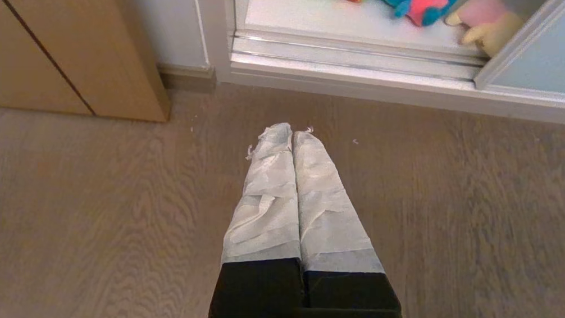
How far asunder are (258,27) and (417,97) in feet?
1.321

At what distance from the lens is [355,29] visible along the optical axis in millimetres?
861

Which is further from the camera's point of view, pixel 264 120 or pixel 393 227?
pixel 264 120

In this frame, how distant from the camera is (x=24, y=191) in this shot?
2.382 ft

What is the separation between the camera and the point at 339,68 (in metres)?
0.828

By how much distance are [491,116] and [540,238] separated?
29.1cm

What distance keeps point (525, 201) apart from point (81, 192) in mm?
949

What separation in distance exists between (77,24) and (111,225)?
39.7cm

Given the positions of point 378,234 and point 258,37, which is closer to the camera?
point 378,234

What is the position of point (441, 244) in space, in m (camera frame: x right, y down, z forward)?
(0.321, 0.173, 0.766)

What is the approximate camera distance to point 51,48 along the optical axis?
559 mm

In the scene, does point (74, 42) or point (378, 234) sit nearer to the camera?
point (74, 42)

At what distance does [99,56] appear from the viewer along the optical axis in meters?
0.575

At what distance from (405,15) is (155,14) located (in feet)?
1.903

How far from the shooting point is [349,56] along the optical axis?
0.841m

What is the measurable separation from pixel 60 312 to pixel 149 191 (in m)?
0.274

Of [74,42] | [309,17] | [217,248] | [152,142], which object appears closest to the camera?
[74,42]

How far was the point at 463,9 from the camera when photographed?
0.838m

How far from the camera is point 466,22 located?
848 mm

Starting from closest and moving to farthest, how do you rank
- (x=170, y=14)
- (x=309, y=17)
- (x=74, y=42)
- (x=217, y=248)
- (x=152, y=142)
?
1. (x=74, y=42)
2. (x=170, y=14)
3. (x=217, y=248)
4. (x=152, y=142)
5. (x=309, y=17)

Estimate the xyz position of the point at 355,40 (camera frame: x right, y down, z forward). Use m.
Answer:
(0.167, -0.273, 0.851)

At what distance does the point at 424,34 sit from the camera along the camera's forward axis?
2.855 feet

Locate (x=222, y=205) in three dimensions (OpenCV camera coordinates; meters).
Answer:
(-0.127, 0.098, 0.753)
